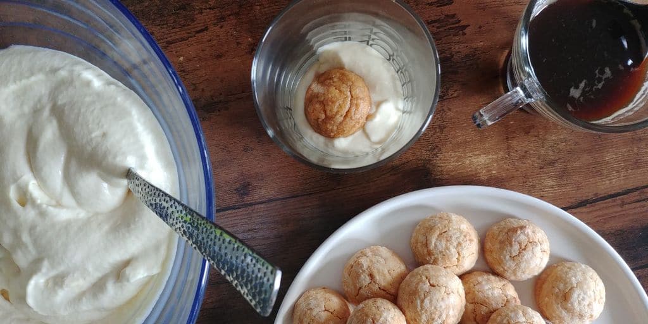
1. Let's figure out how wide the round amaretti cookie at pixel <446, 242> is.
3.8cm.
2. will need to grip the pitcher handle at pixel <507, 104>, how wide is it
1.0cm.
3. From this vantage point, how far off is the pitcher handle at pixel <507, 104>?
37.5cm.
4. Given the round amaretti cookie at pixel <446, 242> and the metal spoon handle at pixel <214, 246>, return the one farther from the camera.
The round amaretti cookie.
